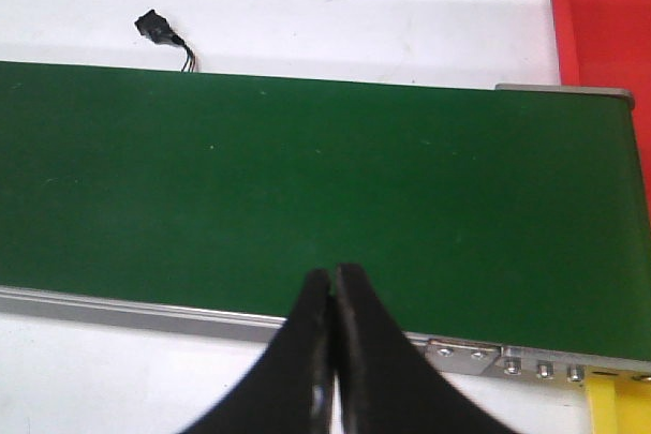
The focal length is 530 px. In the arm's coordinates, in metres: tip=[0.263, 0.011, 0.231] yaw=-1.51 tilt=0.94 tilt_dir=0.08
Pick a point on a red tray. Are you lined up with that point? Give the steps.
Red tray: pixel (616, 6)
Going straight down, the gripper lands at: (352, 414)
Gap right in the picture ≈ 0.221 m
Gap up in the picture ≈ 0.301 m
Picture right, in the arm's axes = (cos(yaw), sin(yaw)) = (cos(-1.51), sin(-1.51)) = (0.061, -0.998)
Picture up, in the arm's axes = (-sin(yaw), cos(yaw)) = (0.998, 0.061)
Move = gap right · picture right + gap up · picture up = 0.221 · (0.061, -0.998) + 0.301 · (0.998, 0.061) = (0.314, -0.202) m
Target = tip + move = (0.263, 0.011) + (0.314, -0.202) = (0.577, -0.191) m
Length of the move = √(0.314² + (-0.202)²) = 0.373 m
Lined up (within 0.02 m)? 0.373 ≥ 0.02, so no
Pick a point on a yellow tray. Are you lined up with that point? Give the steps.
Yellow tray: pixel (639, 408)
Going straight down, the gripper lands at: (352, 414)
Gap right in the picture ≈ 0.155 m
Gap up in the picture ≈ 0.010 m
Picture right, in the arm's axes = (cos(yaw), sin(yaw)) = (cos(-1.51), sin(-1.51)) = (0.061, -0.998)
Picture up, in the arm's axes = (-sin(yaw), cos(yaw)) = (0.998, 0.061)
Move = gap right · picture right + gap up · picture up = 0.155 · (0.061, -0.998) + 0.010 · (0.998, 0.061) = (0.019, -0.154) m
Target = tip + move = (0.263, 0.011) + (0.019, -0.154) = (0.282, -0.143) m
Length of the move = √(0.019² + (-0.154)²) = 0.155 m
Lined up (within 0.02 m)? 0.155 ≥ 0.02, so no
